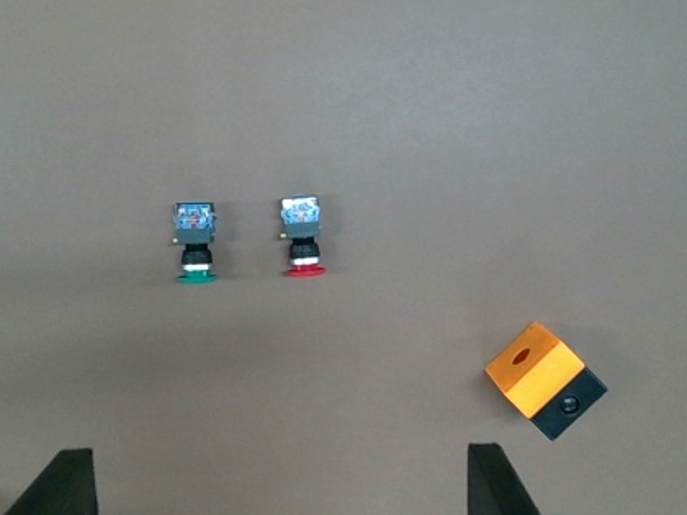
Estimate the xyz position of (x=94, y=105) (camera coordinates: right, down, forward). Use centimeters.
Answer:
(-24.4, -14.9, 60.3)

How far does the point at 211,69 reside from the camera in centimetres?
60.1

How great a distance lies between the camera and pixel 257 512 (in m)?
0.675

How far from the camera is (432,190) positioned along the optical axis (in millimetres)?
626

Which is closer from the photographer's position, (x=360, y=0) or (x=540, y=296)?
(x=360, y=0)

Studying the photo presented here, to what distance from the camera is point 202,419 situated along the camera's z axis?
2.152 ft

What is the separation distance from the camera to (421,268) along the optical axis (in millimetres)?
638

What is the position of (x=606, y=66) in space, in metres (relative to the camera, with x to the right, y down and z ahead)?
(0.254, -0.186, 0.610)

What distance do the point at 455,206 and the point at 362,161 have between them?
0.337 ft

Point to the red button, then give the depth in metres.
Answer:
(301, 234), 0.602 metres

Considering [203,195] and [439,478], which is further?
[439,478]

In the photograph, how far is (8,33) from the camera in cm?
59.0

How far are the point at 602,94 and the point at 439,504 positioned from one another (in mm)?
450

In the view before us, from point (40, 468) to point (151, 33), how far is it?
0.461 m

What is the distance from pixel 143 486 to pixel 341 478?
0.680ft

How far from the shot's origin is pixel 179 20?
59.3 cm

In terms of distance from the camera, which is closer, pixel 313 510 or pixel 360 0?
pixel 360 0

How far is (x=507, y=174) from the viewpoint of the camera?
24.60 inches
